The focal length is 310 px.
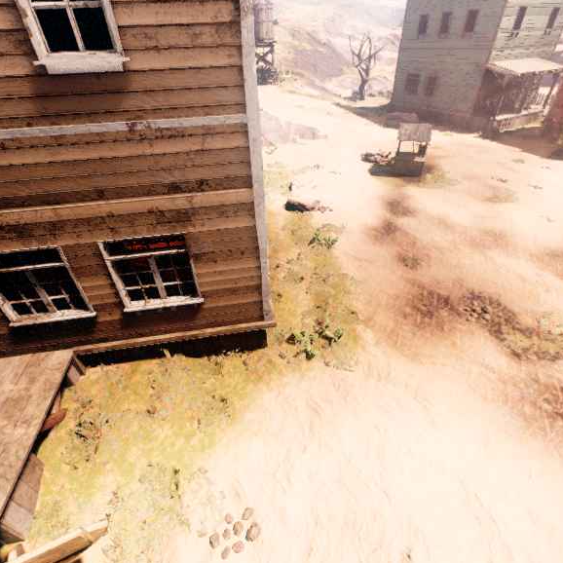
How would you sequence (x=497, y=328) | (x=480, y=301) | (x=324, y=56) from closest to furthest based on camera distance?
1. (x=497, y=328)
2. (x=480, y=301)
3. (x=324, y=56)

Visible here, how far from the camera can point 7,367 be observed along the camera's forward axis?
6.00 m

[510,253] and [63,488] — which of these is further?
[510,253]

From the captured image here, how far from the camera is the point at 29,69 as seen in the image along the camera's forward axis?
11.7ft

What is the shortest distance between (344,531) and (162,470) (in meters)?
3.05

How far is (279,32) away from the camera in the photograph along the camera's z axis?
4606cm

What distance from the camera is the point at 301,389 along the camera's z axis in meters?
6.60

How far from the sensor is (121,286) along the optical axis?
5.62m

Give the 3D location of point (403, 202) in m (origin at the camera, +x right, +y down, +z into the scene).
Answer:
(5.37, -3.51, 13.68)

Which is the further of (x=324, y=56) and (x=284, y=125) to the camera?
(x=324, y=56)

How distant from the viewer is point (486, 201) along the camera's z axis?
43.6 feet

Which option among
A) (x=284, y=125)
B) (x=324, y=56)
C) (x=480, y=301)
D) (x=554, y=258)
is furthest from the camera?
(x=324, y=56)

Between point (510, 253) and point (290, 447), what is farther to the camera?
point (510, 253)

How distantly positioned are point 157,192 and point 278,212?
8757 millimetres

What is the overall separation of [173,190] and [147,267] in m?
3.62

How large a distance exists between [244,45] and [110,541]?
7.17 m

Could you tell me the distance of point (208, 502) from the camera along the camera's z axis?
5.02 m

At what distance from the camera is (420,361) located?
710 cm

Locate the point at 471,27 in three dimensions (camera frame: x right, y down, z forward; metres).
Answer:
(17.22, -23.00, 27.73)

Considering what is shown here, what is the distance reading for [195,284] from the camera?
233 inches

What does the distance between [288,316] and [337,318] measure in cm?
127

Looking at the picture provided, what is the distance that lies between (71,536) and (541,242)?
13682 millimetres

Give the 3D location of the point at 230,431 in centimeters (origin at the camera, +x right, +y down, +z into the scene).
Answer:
(-97, 282, 594)
